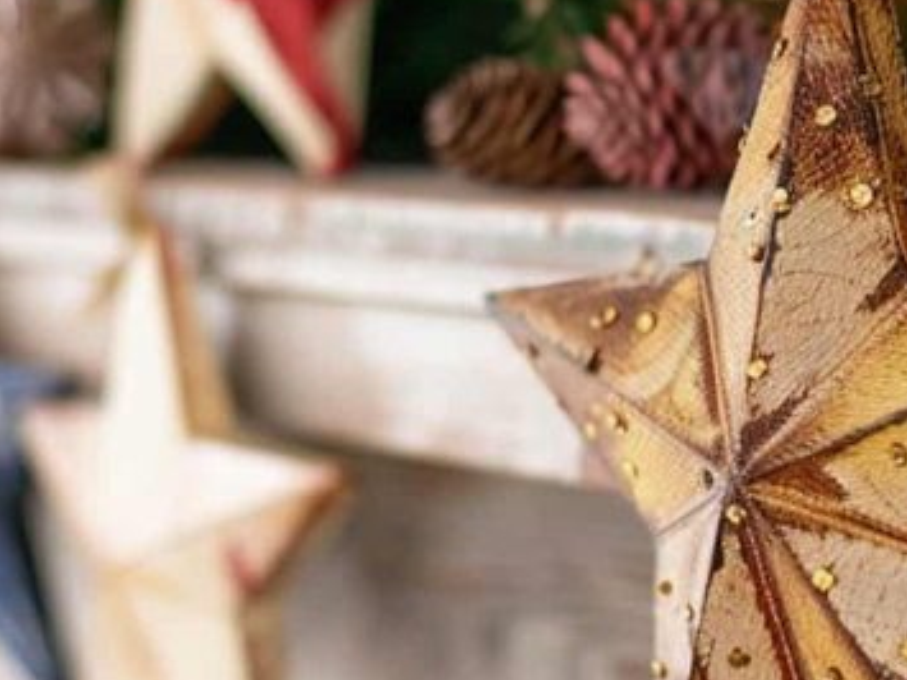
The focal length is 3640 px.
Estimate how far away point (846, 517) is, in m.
0.544
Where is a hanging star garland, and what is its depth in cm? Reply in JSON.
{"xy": [857, 463], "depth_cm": 54.3}
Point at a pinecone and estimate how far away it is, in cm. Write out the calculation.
Pixel: (668, 90)
Edges: (601, 167), (742, 3)
Size in the image = √((742 - 601)² + (167 - 3)²) = 216 px
Real size ≈ 3.7 cm
Distance from the camera = focal length × real size / size in the image = 3640 × 3.7 / 216 = 62.4 cm
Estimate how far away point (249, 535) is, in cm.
67.2
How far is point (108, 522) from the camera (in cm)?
69.7
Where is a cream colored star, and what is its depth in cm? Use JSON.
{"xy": [182, 545], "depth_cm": 68.1}
